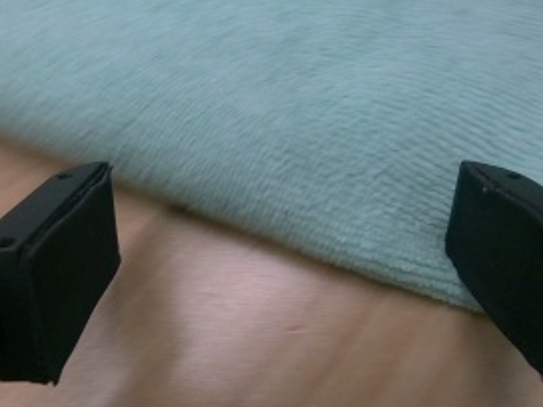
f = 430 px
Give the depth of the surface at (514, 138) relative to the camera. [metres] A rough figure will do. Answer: about 0.11 metres
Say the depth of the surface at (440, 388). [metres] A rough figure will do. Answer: about 0.09 metres
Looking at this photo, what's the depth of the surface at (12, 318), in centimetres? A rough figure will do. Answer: about 7 centimetres
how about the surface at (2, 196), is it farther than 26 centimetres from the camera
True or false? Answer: false
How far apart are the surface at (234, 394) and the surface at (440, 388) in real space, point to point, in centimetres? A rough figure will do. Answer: about 4 centimetres
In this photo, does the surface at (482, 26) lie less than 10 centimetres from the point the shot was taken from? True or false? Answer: false
